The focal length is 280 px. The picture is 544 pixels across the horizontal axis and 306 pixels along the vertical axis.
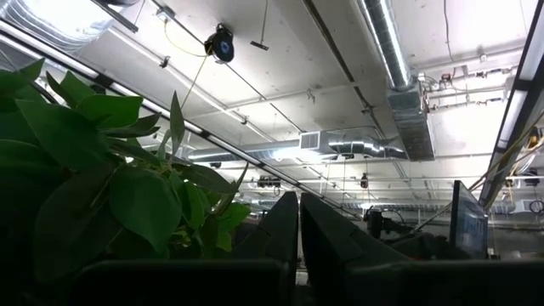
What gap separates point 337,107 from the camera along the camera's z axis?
381.0 cm

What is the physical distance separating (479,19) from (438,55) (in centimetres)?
45.9

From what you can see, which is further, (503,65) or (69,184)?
(503,65)

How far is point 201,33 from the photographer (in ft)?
9.527

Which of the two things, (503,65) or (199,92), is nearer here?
(503,65)

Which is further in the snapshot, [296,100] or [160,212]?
[296,100]

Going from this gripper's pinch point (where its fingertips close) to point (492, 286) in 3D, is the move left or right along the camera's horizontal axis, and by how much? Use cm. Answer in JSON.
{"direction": "right", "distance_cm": 1.8}

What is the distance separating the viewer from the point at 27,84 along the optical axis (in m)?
0.121

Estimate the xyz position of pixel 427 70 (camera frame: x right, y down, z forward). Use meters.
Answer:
(1.648, -0.909, 2.932)

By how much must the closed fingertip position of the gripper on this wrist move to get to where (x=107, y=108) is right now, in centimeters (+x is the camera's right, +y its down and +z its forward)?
(-8.3, -4.0, 1.0)

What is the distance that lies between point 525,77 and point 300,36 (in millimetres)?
1866

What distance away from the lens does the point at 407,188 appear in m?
5.145

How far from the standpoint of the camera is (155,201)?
11.2 centimetres

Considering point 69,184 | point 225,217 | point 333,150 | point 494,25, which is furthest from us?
point 333,150

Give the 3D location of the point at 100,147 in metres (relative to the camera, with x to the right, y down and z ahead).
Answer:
(-0.075, -0.003, 0.117)

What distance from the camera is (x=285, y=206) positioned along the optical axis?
89 mm

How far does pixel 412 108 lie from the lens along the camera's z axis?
3189 millimetres

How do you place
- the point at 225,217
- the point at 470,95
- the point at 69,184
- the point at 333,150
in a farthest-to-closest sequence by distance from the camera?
the point at 333,150 > the point at 470,95 > the point at 225,217 > the point at 69,184

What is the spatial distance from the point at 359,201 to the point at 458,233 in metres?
4.352

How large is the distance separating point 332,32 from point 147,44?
2042mm

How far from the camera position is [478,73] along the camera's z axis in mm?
2850

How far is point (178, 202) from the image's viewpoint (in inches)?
4.72

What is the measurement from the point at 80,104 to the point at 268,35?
2977mm

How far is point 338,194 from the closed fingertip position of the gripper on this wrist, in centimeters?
538.3

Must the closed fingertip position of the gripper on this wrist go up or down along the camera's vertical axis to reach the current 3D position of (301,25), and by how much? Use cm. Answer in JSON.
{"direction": "up", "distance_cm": 129.1}

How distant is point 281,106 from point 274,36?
1.223 metres

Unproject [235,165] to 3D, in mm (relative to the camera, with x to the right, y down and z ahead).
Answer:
(-764, 188, 5344)
